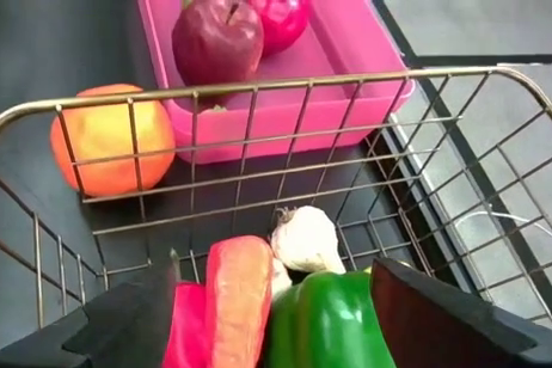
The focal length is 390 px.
Which is nearer the left edge of the frame, the glossy green pepper located at (326, 347) or the carrot located at (234, 335)?
the carrot

Asked to hand over the left-hand one of the two as seen in the picture, which would you give, the carrot located at (234, 335) or the glossy green pepper located at (326, 347)?
the carrot

